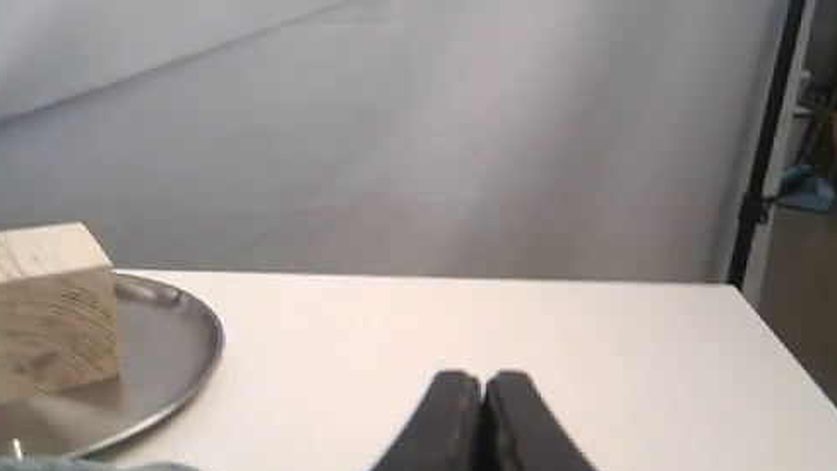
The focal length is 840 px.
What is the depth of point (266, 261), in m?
1.160
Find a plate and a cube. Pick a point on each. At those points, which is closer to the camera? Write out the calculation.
Plate: pixel (173, 338), depth ≈ 57.3 cm
Cube: pixel (36, 300), depth ≈ 49.6 cm
Compare the depths: 49.6 < 57.3
Closer: cube
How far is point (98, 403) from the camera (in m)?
0.506
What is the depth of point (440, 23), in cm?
105.1
